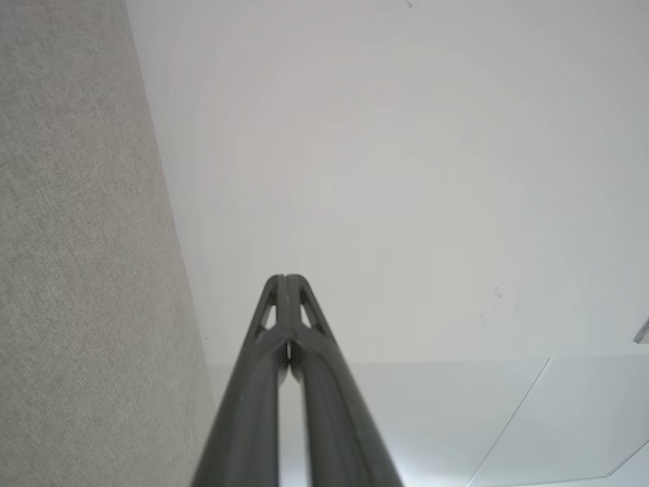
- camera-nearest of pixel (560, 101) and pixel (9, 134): pixel (9, 134)
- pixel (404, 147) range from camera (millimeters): 434
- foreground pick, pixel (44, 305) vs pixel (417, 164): pixel (44, 305)
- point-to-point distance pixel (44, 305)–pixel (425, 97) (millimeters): 418
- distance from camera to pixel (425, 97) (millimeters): 403
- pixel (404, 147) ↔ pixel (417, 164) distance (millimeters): 30
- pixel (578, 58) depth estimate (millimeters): 401
